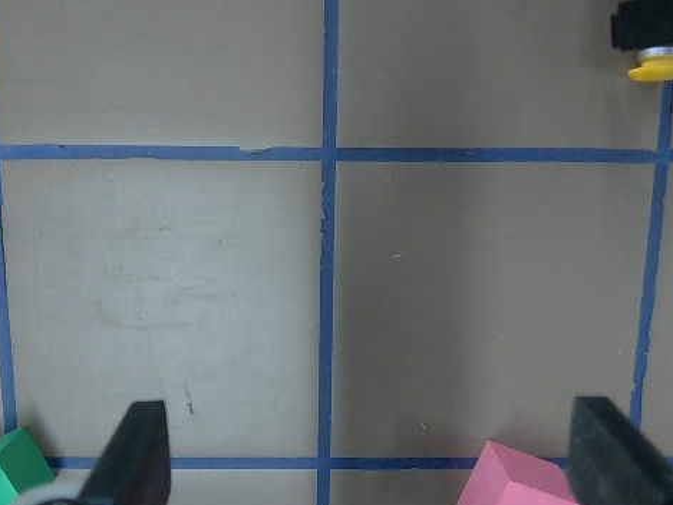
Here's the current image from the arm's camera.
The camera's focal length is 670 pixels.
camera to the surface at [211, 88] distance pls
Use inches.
18.3
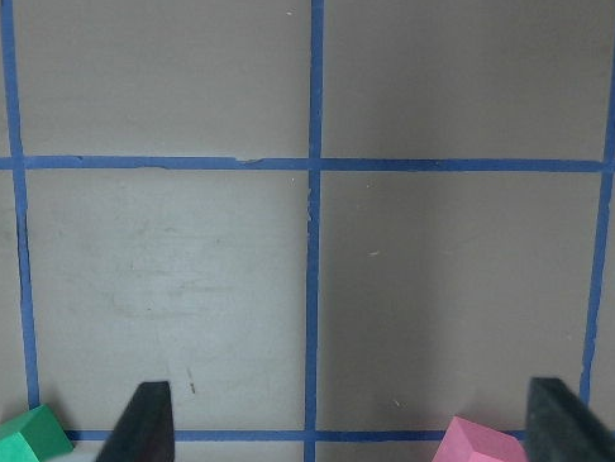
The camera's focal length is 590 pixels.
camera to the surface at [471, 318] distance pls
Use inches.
19.7
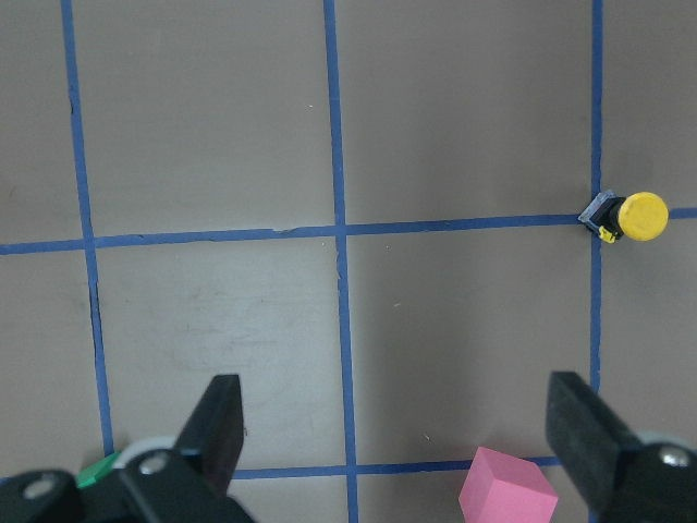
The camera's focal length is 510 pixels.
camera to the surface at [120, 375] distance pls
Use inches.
19.5
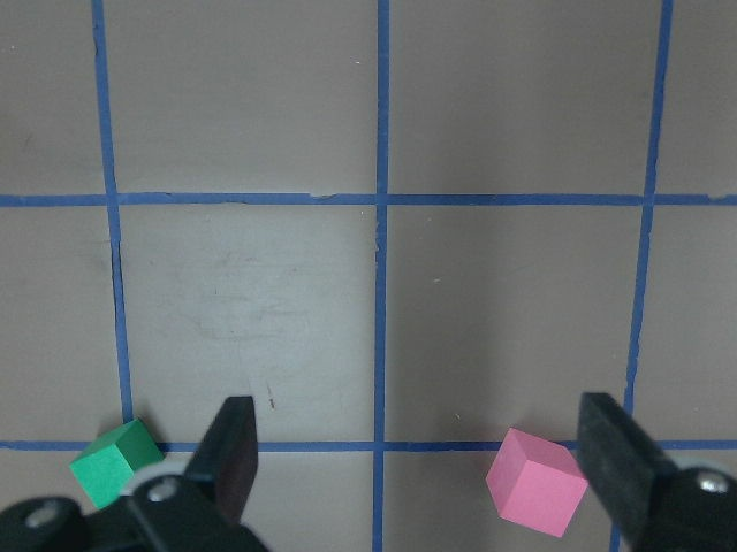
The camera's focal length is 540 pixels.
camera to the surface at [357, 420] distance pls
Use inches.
20.3
